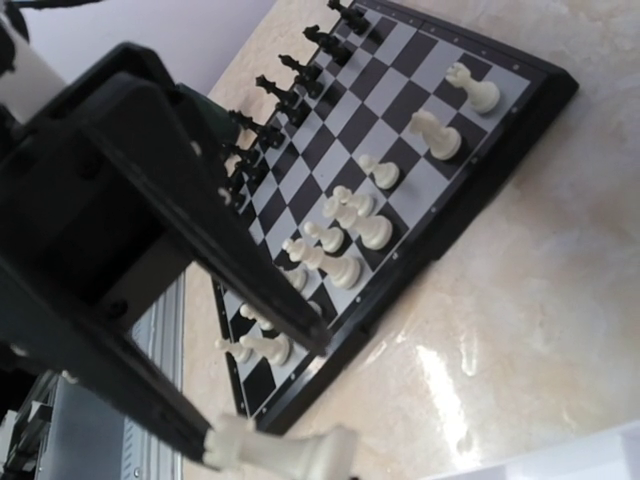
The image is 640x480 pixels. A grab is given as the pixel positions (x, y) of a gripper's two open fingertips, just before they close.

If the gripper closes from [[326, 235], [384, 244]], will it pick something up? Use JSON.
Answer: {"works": false, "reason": "blocked"}

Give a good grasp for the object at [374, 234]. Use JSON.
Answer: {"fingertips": [[367, 204], [379, 250]]}

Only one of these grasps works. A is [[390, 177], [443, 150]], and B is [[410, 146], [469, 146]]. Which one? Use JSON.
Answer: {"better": "B", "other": "finger_hits_object"}

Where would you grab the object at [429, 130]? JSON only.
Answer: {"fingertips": [[413, 157], [469, 125]]}

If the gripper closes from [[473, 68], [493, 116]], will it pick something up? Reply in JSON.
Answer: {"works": true}

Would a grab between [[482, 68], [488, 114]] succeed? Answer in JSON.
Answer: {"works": true}

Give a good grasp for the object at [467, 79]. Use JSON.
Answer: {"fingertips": [[477, 73], [484, 114]]}

